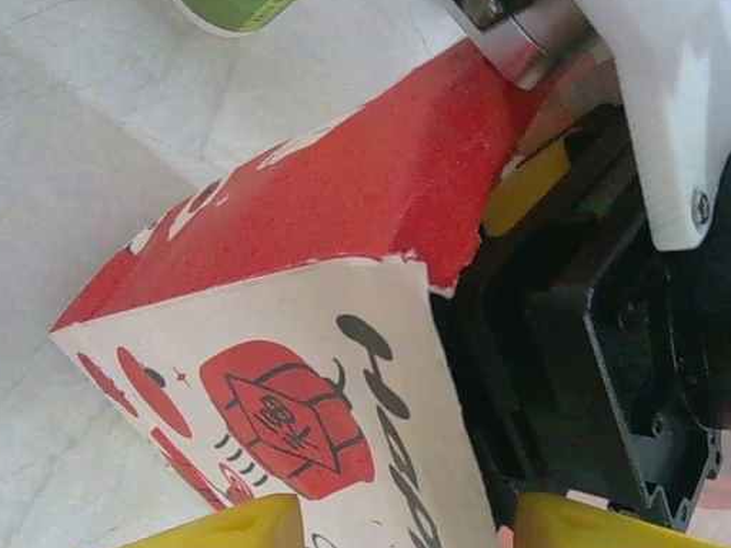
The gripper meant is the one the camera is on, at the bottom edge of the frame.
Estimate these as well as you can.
From the gripper's perspective, how far above or below its aim is the green-and-white cup? Report lengths in cm. Return JSON. Positive means up.
=> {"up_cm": 9.0}
After a 49 cm push forward along its pointing axis, is the end effector still shy of the green-and-white cup? Return JSON.
=> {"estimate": false}
For alignment with the green-and-white cup, what lateral step should the arm take? Report lengths in cm. Return JSON. Positive means right.
=> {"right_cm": -8.6}
